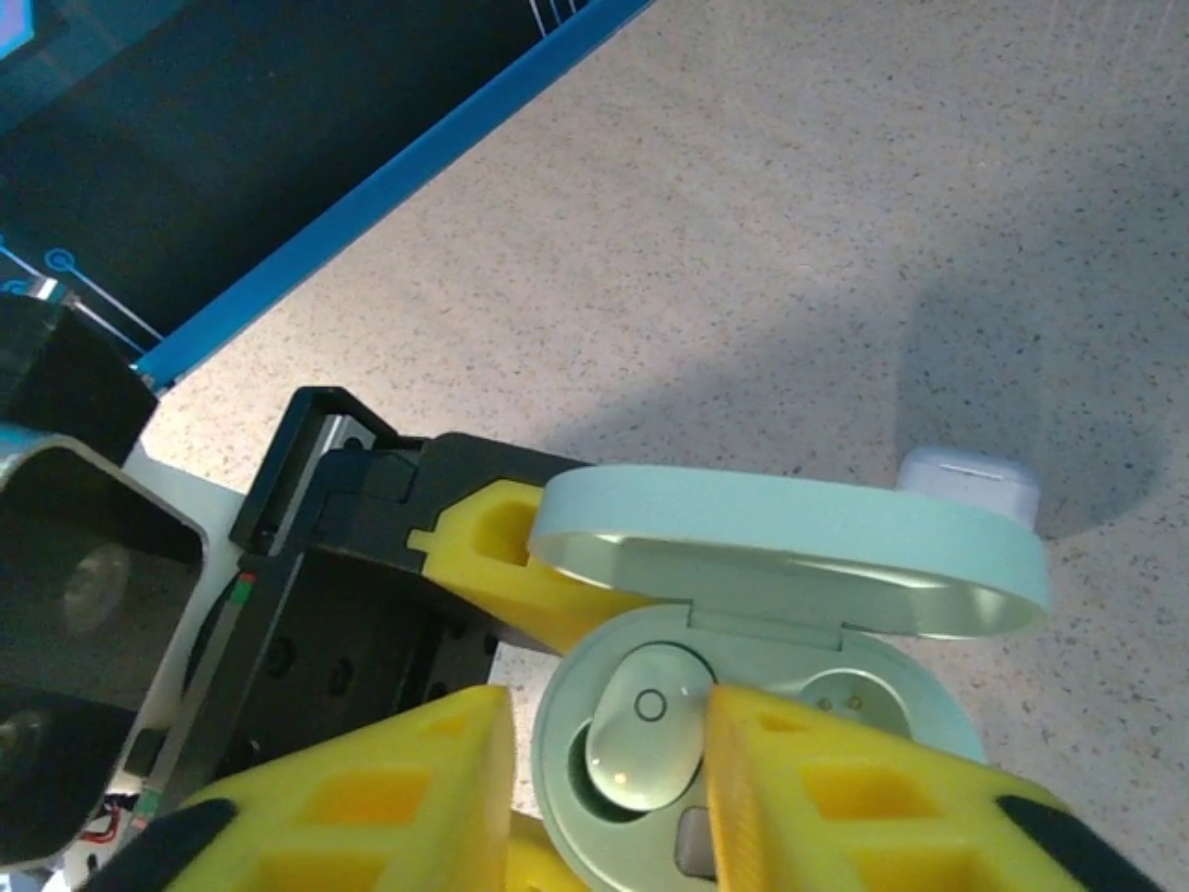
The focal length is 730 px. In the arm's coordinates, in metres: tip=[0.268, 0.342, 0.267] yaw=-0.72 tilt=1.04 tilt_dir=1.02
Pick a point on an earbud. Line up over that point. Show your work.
Earbud: at (641, 714)
Spot straight below the gripper: (615, 729)
Gap right in the image ≈ 0.004 m
Gap up in the image ≈ 0.001 m
Image right, in the arm's axes = (cos(yaw), sin(yaw)) = (cos(-0.72), sin(-0.72)) = (0.752, -0.659)
Image up, in the arm's axes = (-sin(yaw), cos(yaw)) = (0.659, 0.752)
Move = gap right × image right + gap up × image up = 0.004 × (0.752, -0.659) + 0.001 × (0.659, 0.752) = (0.004, -0.002) m
Goal = tip + move = (0.268, 0.342) + (0.004, -0.002) = (0.272, 0.340) m
Distance to move = √(0.004² + (-0.002)²) = 0.004 m
Lined up before moving (within 0.02 m)? 0.004 < 0.02, so yes
